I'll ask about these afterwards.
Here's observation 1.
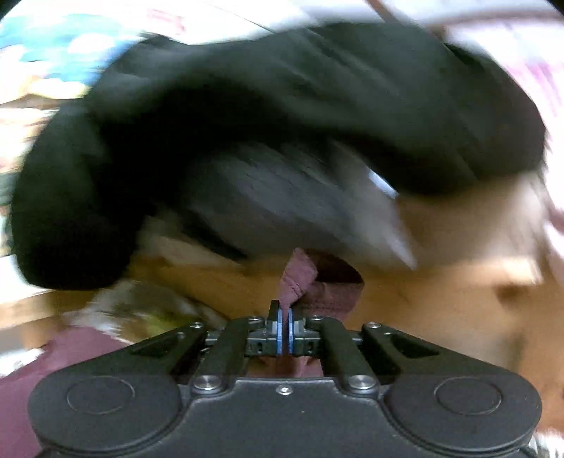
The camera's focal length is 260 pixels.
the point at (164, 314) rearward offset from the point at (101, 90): 149 millimetres
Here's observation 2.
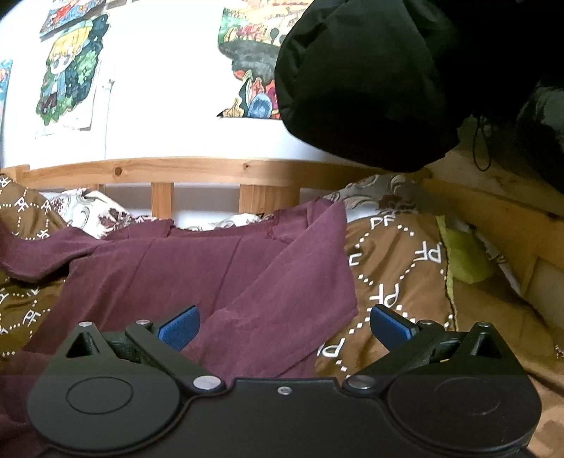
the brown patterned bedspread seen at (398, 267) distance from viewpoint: 248 millimetres
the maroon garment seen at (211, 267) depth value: 307 millimetres
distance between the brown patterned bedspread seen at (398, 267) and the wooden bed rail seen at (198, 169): 404 millimetres
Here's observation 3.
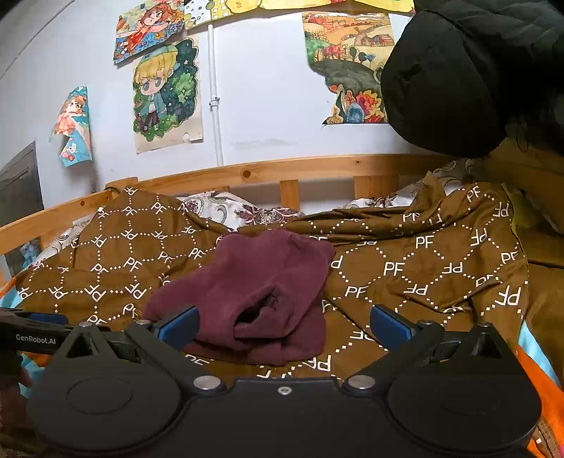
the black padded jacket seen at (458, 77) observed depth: 276 millimetres
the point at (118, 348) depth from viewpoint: 71 millimetres
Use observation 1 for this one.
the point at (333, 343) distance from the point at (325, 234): 121 millimetres
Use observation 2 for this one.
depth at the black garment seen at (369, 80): 210 millimetres
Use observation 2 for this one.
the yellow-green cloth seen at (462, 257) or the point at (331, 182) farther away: the point at (331, 182)
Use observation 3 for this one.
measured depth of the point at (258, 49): 599 millimetres
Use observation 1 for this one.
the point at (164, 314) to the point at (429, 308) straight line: 316 millimetres
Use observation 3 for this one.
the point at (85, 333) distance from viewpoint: 66 millimetres
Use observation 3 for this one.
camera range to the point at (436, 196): 383 millimetres
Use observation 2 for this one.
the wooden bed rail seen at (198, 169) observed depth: 479 millimetres
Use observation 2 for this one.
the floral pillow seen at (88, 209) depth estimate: 435 millimetres
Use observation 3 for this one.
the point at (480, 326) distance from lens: 73 millimetres
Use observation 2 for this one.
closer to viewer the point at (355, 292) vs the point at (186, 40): the point at (355, 292)
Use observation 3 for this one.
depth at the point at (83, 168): 779 millimetres
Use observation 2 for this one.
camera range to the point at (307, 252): 279 millimetres
